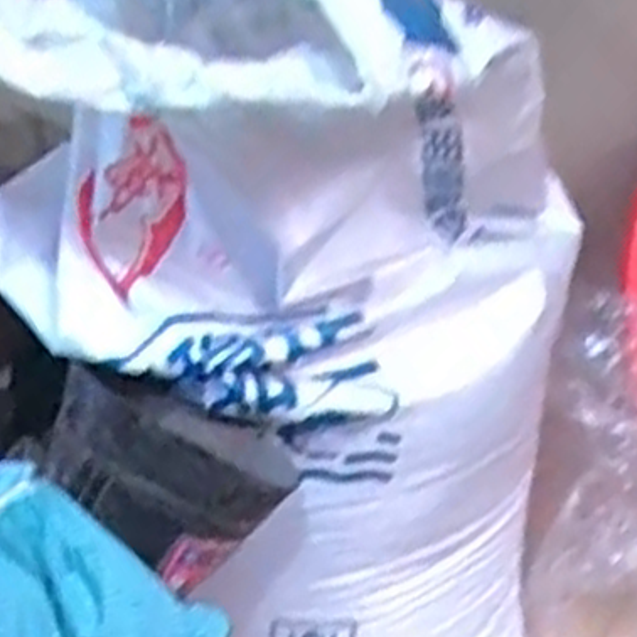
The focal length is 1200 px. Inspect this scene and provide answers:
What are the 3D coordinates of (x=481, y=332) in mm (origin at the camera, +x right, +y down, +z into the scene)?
(112, 10, 849)

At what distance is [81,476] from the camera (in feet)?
2.531

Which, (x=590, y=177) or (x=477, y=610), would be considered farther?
(x=590, y=177)

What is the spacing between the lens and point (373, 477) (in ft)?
2.790

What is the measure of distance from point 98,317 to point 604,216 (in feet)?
2.457

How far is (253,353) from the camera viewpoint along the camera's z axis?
0.784 m

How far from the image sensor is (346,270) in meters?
0.839

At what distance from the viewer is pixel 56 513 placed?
0.778m

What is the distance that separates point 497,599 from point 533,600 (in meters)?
0.081

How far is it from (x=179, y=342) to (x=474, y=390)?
0.688 feet

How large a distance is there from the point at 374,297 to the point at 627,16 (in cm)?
63.4

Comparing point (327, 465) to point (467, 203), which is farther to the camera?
point (467, 203)

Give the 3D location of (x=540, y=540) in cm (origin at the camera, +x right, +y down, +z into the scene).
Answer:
(19.0, 19.1, 104.9)

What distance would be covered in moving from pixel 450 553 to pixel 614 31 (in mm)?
638

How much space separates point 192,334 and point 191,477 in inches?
3.71

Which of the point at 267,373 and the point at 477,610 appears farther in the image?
the point at 477,610

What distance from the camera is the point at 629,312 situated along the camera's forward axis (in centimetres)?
109.3

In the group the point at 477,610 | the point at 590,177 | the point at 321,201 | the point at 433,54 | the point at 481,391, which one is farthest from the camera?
the point at 590,177

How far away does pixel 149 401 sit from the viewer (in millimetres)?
805

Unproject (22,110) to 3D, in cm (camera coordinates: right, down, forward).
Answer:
(-25.2, -17.7, 101.4)

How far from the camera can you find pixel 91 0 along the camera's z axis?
843 mm

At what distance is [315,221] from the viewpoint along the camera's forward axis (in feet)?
2.551

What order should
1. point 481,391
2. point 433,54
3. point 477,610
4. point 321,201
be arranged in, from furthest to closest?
1. point 477,610
2. point 481,391
3. point 321,201
4. point 433,54
